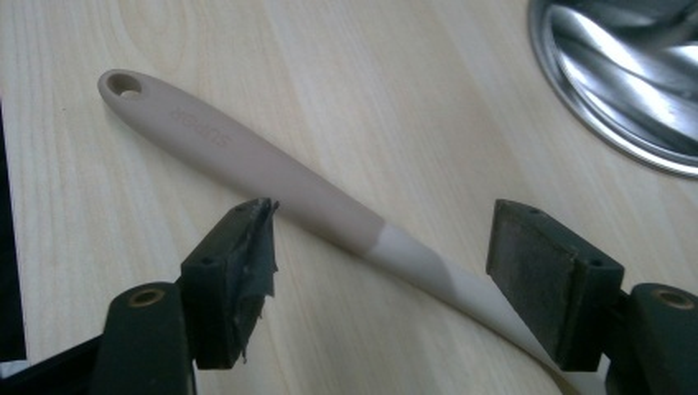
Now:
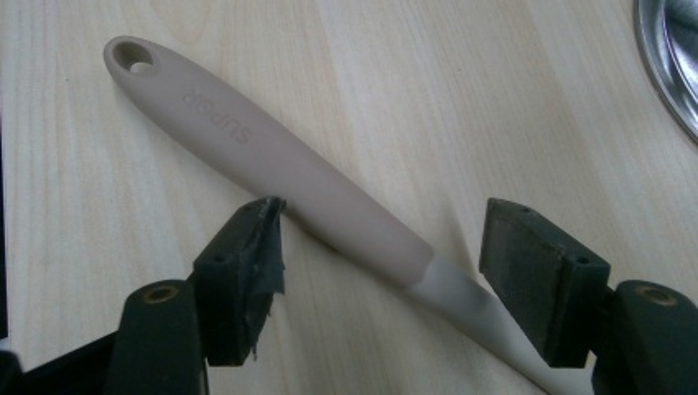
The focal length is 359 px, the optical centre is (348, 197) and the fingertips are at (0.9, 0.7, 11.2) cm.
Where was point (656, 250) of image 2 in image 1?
[563, 210]
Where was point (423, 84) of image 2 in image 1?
[368, 94]
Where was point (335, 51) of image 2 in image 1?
[293, 72]
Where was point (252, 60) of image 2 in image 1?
[224, 83]
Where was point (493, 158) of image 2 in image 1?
[429, 148]
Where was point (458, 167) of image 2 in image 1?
[401, 156]
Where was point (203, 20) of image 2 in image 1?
[180, 54]
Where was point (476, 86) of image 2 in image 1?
[410, 92]
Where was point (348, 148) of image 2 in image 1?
[310, 148]
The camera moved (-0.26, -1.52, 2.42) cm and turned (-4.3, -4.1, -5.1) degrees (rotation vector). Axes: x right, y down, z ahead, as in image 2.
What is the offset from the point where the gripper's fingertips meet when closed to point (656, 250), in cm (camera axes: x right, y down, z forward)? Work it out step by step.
Match in image 1: (563, 210)
Lens distortion: small
With the camera's turn undone = (563, 210) rotated by (4.3, 4.1, 5.1) degrees = (598, 204)
Shift in x = 598 - 656 = -58 px
Pixels from centre = 598 - 348 = 250 px
Depth = (focal length * move right - pixels from centre * move ahead) / shift = (359 * (-0.26) - 250 * 2.42) / (-58) = (-93.34 - 605) / (-58) = -698.34 / (-58) = 12.0 cm
Right of the camera = (x - centre x) * depth / focal length = (656 - 348) * 12.0 / 359 = 10.3 cm
Down from the camera = (y - centre y) * depth / focal length = (250 - 197) * 12.0 / 359 = 1.8 cm
From the fingertips = (right, down, depth) - fingertips = (10.3, 1.8, 12.0) - (0.9, 0.7, 11.2) = (9.4, 1.1, 0.8) cm
Is that point where the fingertips would close? no
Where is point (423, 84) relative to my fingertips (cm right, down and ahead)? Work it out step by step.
Match in image 1: (368, 94)
Lens distortion: small
With the camera's turn undone = (368, 94) rotated by (4.3, 4.1, 5.1) degrees = (405, 67)
Shift in x = 405 - 423 = -18 px
Pixels from centre = 405 - 348 = 57 px
Depth = (focal length * move right - pixels from centre * move ahead) / shift = (359 * (-0.26) - 57 * 2.42) / (-18) = (-93.34 - 137.94) / (-18) = -231.28 / (-18) = 12.8 cm
Right of the camera = (x - centre x) * depth / focal length = (423 - 348) * 12.8 / 359 = 2.7 cm
Down from the camera = (y - centre y) * depth / focal length = (84 - 197) * 12.8 / 359 = -4.0 cm
From the fingertips = (right, down, depth) - fingertips = (2.7, -4.0, 12.8) - (0.9, 0.7, 11.2) = (1.8, -4.7, 1.6) cm
Is that point where the fingertips would close? no
